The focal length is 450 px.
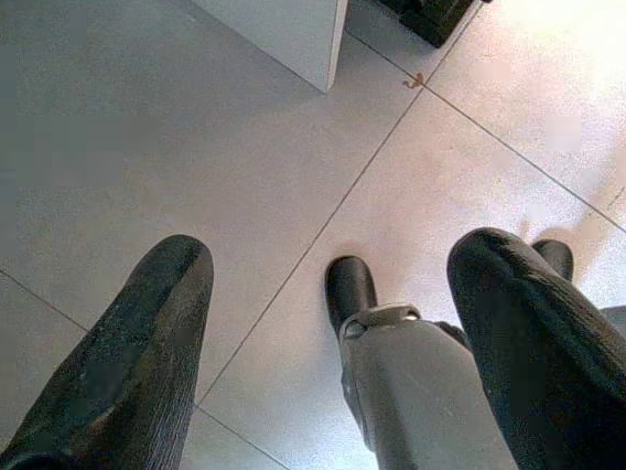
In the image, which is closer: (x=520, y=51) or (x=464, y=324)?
(x=464, y=324)

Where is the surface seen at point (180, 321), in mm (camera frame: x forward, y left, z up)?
(75, 22, -15)

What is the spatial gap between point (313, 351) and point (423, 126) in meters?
0.346

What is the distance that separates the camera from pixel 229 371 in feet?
2.073

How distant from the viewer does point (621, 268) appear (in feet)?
2.063

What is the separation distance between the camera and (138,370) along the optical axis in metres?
0.061

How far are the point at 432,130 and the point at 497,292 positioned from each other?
0.564m

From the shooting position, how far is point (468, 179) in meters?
0.618

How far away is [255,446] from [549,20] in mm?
713

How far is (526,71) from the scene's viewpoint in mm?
607

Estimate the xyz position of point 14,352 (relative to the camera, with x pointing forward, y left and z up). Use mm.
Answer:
(639, 435, -172)

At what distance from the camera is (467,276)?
0.320 ft

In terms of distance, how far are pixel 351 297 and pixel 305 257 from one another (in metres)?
0.087

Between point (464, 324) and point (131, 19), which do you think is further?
point (131, 19)

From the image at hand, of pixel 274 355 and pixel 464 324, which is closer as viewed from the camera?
pixel 464 324

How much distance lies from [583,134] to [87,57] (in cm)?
68.7

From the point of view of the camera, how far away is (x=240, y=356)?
0.631 metres

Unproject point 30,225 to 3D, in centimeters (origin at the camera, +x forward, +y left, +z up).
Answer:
(62.4, 40.2, 1.3)

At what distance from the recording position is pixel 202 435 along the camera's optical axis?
2.095 ft

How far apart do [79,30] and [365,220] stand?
1.554ft

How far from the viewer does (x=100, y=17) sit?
1.994ft
